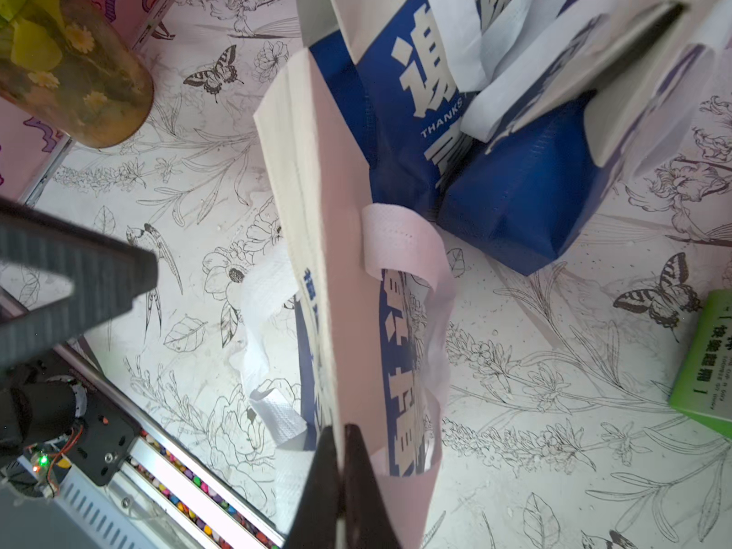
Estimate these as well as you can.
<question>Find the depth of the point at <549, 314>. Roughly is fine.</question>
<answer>Depth: 357 mm.</answer>
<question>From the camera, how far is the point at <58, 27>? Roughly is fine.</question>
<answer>About 291 mm.</answer>
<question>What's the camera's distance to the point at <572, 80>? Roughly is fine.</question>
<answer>Maybe 148 mm.</answer>
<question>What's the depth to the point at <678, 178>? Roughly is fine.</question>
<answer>Depth: 377 mm.</answer>
